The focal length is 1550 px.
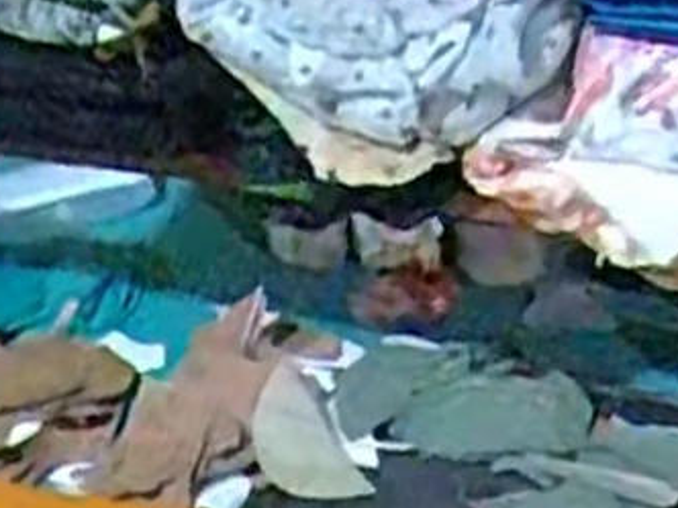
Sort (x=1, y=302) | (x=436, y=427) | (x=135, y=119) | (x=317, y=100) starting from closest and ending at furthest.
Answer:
(x=317, y=100)
(x=135, y=119)
(x=436, y=427)
(x=1, y=302)

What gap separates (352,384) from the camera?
1080 millimetres

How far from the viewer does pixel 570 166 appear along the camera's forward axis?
0.789 meters

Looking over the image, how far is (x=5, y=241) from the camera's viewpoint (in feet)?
4.267

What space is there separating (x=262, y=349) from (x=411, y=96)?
34.8 cm

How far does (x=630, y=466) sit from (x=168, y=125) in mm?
352

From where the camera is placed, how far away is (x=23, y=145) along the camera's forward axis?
101.2 centimetres

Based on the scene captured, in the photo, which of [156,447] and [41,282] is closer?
[156,447]

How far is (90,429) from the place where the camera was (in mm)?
1103

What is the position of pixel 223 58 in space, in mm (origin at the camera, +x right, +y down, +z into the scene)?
(-61, -105, 849)

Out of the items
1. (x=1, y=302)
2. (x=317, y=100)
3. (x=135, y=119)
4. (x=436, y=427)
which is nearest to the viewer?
(x=317, y=100)

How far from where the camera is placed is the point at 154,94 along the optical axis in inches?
35.46

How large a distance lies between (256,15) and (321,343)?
348 millimetres

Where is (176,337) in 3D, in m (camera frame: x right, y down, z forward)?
(-0.123, 0.064, 1.205)

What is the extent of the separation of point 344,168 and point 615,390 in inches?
12.15

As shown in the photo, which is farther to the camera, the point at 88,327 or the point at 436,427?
the point at 88,327

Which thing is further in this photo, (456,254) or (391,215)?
(456,254)

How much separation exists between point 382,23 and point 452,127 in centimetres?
6.3

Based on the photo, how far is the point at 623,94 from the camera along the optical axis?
755 millimetres

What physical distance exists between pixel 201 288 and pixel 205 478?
11.90 inches

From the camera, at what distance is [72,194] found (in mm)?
1275

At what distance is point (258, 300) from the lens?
3.814 ft

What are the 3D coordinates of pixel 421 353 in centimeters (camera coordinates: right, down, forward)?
(5.9, 7.2, 111.2)
